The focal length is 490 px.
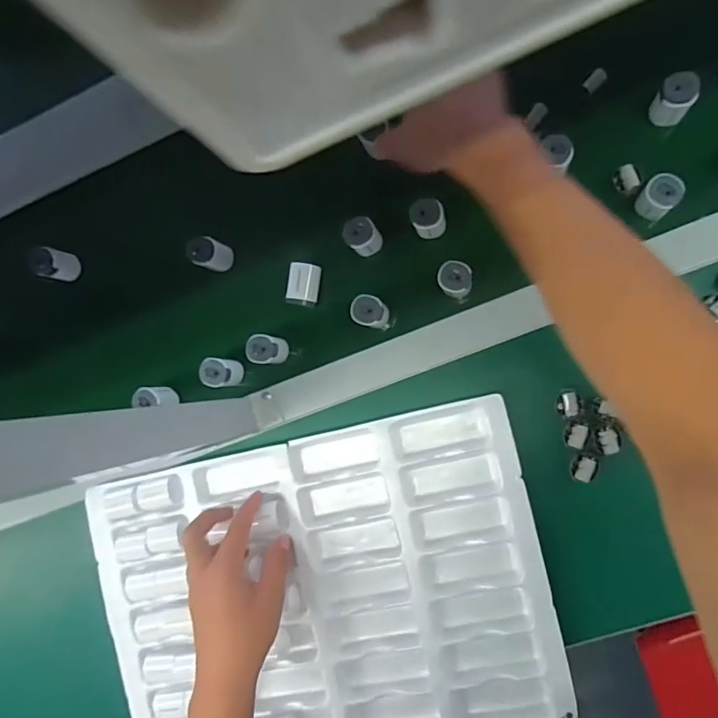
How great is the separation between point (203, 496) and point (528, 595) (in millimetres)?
341

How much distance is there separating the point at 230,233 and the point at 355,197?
14.5cm

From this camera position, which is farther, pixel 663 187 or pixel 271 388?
pixel 271 388

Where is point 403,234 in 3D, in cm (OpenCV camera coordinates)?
(4.7, -12.7, 51.3)

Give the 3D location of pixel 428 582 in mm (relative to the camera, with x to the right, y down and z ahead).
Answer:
(69, 219, 469)

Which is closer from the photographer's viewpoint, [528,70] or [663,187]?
[663,187]

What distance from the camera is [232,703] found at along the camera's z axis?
388 mm

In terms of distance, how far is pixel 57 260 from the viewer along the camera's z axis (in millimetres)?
580

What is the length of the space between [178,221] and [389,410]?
0.31 meters

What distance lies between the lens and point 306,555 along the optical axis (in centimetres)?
50.1

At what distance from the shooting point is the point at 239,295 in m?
0.56

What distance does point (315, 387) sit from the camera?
0.52m

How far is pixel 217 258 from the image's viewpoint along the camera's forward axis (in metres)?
0.53

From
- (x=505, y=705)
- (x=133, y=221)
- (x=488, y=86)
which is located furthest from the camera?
(x=133, y=221)

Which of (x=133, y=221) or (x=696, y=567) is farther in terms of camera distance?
(x=133, y=221)

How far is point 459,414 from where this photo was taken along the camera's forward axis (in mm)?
482

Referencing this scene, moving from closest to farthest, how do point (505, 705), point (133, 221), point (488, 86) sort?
point (488, 86), point (505, 705), point (133, 221)

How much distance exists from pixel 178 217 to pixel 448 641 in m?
0.52

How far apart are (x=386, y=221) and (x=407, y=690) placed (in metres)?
0.47

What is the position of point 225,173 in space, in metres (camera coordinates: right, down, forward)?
(-0.138, -0.194, 0.543)

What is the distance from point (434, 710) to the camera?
0.46 metres

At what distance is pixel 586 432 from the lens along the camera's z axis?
433 millimetres
